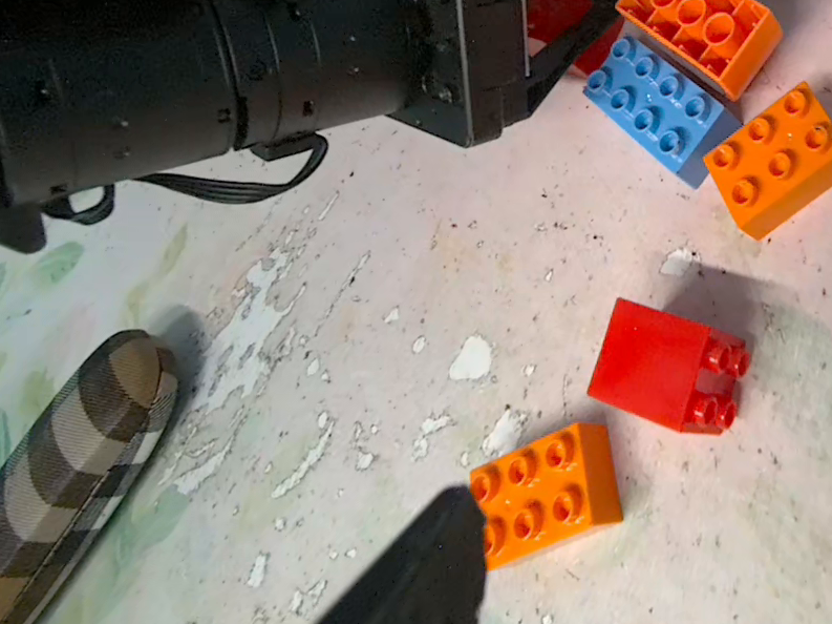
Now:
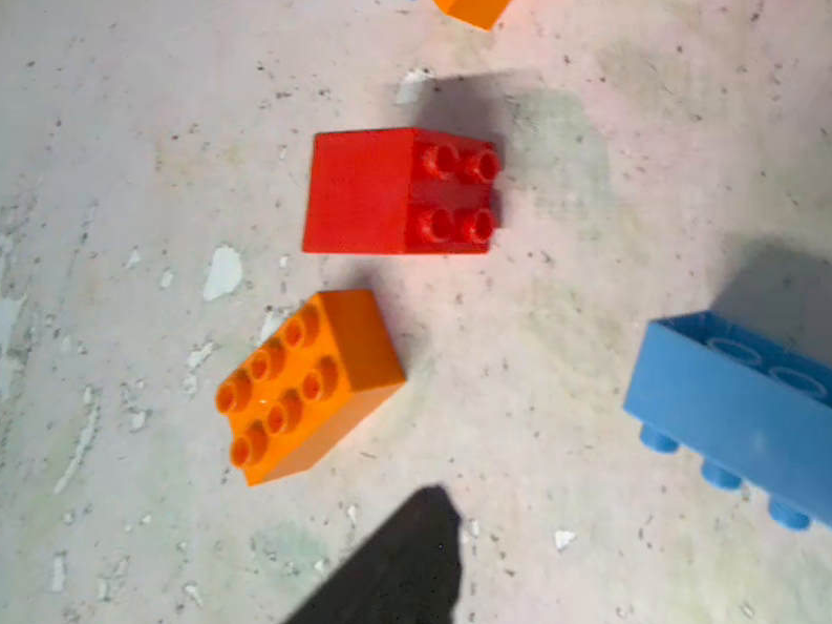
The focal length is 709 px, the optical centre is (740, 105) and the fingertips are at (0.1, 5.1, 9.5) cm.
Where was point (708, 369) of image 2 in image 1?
out of view
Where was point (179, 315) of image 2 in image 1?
[423, 381]
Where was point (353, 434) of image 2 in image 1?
[562, 550]
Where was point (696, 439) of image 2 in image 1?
out of view
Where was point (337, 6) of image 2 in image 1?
[623, 169]
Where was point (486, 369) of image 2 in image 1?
[698, 538]
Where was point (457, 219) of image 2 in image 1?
[718, 407]
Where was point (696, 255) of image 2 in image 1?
out of view
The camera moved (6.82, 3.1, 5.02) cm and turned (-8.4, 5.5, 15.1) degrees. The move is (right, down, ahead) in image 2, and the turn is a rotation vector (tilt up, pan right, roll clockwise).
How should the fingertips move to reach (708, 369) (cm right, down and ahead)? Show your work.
Match in image 1: out of view, so can't triangulate
Depth by eye ≈ 14.8 cm
Right of the camera ≈ -0.7 cm
Down from the camera ≈ 5.1 cm
From the fingertips = (right, down, depth) − fingertips = (-0.7, 5.1, 14.8) − (0.1, 5.1, 9.5) = (-0.8, 0.0, 5.3) cm
Between the fingers? no
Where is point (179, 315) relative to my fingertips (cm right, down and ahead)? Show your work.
Match in image 1: (423, 381)
Lens distortion: small
With the camera's turn undone = (423, 381) rotated by (8.4, -5.5, -15.1) degrees = (428, 357)
Disparity in x = 428 − 179 = 249 px
Pixels from centre = 428 − 740 = -312 px
Depth = (focal length × move right − pixels from centre × move ahead) / disparity = (709 × 6.82 − (-312) × 5.02) / 249 = (4835.38 − (-1566.24)) / 249 = 6401.62 / 249 = 25.7 cm
Right of the camera ≈ -20.4 cm
Down from the camera ≈ 7.1 cm
From the fingertips = (right, down, depth) − fingertips = (-20.4, 7.1, 25.7) − (0.1, 5.1, 9.5) = (-20.5, 2.0, 16.2) cm
Between the fingers? no
